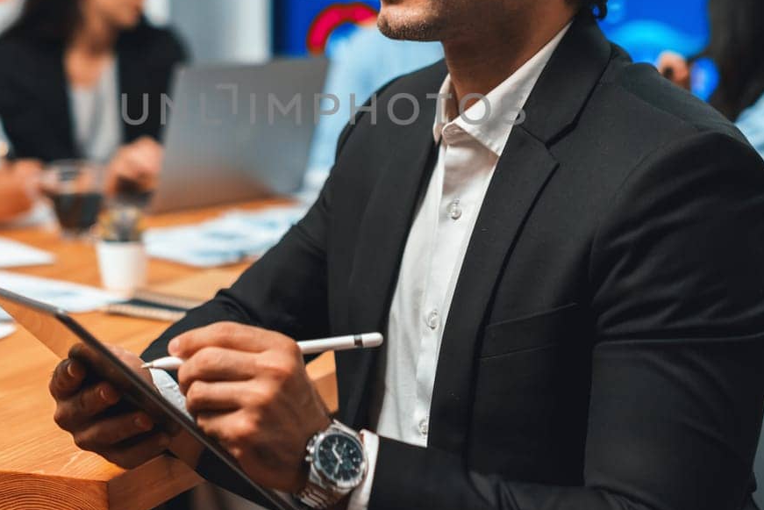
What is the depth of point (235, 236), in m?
2.43
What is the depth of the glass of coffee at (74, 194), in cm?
247.1
